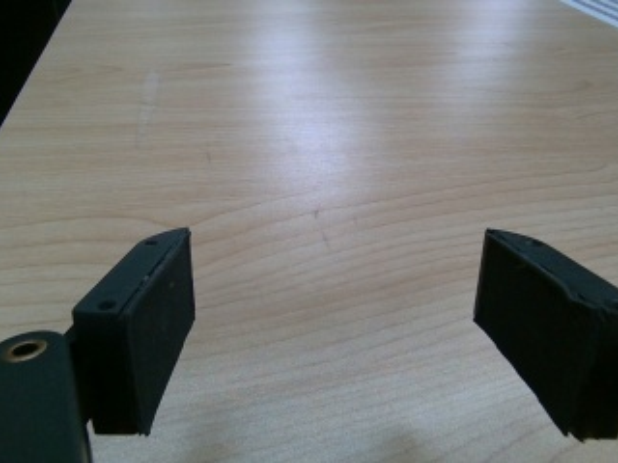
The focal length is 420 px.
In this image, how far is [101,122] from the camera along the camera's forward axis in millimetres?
224

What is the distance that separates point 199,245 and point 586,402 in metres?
0.133

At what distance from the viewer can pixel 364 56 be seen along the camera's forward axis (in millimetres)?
310

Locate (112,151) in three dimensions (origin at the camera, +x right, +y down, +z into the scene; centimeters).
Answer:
(-9.8, -4.0, 20.7)

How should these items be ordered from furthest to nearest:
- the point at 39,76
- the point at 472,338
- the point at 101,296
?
the point at 39,76, the point at 472,338, the point at 101,296

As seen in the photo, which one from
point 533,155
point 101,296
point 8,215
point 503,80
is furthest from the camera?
point 503,80

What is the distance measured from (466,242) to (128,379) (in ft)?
0.482

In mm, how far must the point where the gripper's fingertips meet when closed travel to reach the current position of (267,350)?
43

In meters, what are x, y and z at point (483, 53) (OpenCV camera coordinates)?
(0.137, -0.140, 0.331)

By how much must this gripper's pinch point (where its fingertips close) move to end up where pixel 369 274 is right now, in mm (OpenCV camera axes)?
(16, 9, 47)

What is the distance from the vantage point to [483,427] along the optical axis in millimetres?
123

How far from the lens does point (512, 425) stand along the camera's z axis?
0.406 feet

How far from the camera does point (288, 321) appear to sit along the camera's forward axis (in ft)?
0.472

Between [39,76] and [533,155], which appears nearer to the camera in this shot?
[533,155]

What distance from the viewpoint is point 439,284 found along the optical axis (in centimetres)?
16.0

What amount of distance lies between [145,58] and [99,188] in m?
0.143

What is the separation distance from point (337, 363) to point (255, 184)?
0.312 ft

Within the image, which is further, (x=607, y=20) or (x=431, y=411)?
(x=607, y=20)

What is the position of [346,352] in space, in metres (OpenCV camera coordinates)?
(0.012, 0.039, 0.137)

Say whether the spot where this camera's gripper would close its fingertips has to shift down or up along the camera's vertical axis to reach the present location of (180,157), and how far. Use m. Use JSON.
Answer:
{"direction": "up", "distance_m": 0.044}

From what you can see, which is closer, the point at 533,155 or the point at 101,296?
the point at 101,296

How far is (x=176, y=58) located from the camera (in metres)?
0.289

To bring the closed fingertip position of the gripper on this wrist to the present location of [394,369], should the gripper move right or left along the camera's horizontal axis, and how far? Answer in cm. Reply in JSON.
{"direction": "right", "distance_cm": 2.0}

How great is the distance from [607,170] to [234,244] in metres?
0.198

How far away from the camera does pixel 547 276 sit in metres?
0.078

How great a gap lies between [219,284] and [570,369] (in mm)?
112

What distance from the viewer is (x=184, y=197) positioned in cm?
18.5
